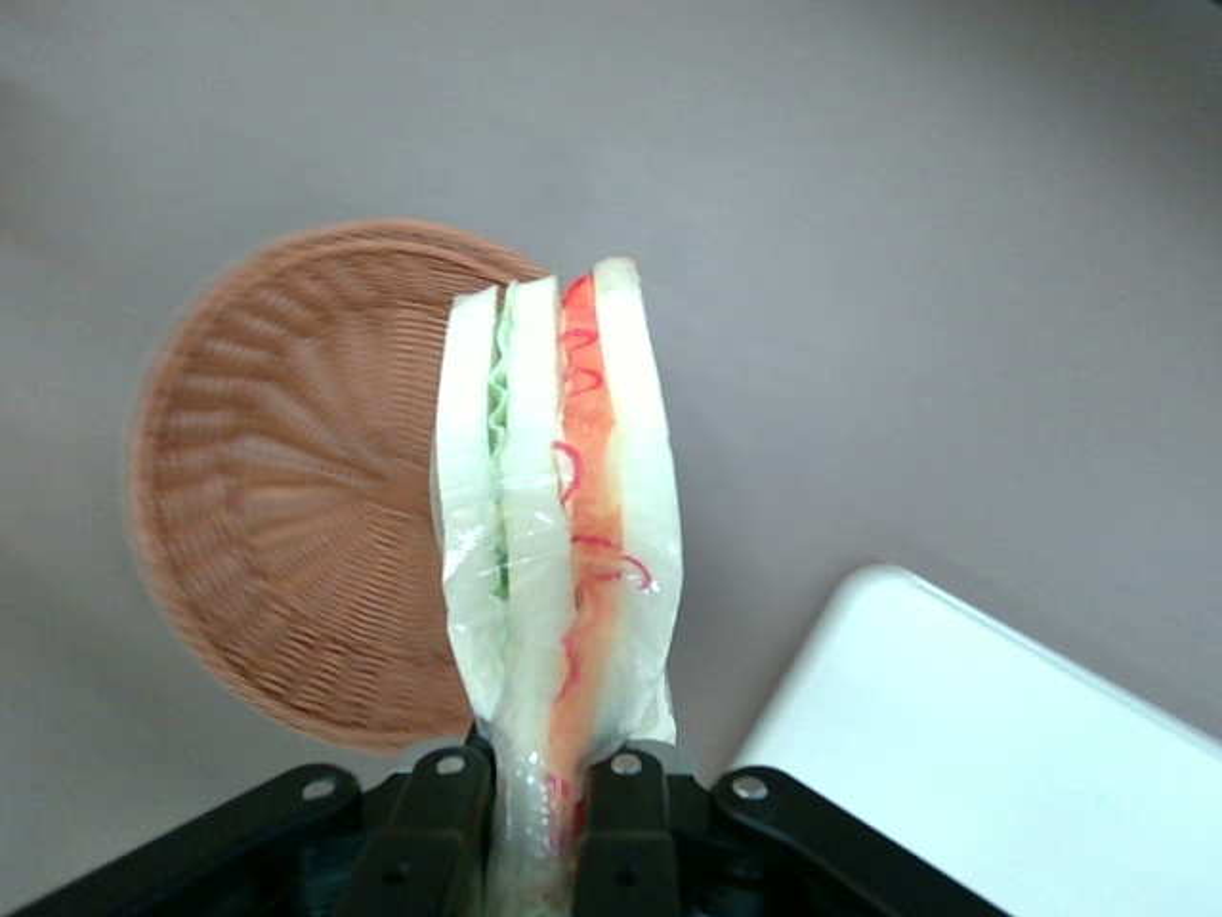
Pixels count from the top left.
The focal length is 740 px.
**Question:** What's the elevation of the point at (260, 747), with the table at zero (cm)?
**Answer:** 0.0 centimeters

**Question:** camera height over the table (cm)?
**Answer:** 44.8 centimeters

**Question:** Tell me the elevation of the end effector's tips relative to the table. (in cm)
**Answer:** 29.2 centimeters

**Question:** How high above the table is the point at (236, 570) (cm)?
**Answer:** 2.3 centimeters

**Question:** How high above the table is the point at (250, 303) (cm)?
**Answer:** 4.6 centimeters

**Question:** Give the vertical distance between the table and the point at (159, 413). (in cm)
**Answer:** 5.1 centimeters

